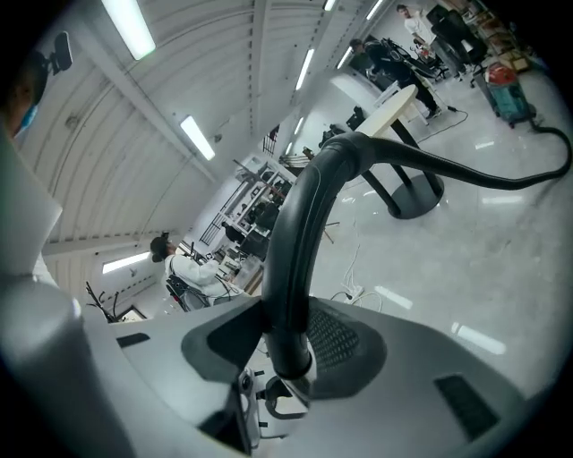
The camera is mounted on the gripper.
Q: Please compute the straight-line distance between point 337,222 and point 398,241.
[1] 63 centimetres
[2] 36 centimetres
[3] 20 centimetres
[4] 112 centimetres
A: 4
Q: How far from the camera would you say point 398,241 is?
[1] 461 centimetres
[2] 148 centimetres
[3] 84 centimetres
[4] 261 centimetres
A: 3
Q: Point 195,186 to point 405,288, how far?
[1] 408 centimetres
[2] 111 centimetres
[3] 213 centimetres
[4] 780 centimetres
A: 1
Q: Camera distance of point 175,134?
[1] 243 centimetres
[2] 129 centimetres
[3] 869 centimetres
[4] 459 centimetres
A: 2
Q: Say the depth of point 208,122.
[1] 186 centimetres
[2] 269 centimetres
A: 1
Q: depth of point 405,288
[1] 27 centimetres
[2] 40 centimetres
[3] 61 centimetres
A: 3
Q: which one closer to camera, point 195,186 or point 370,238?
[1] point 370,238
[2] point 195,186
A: 1
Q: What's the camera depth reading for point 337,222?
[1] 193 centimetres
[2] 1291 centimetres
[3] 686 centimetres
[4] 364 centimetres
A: 1
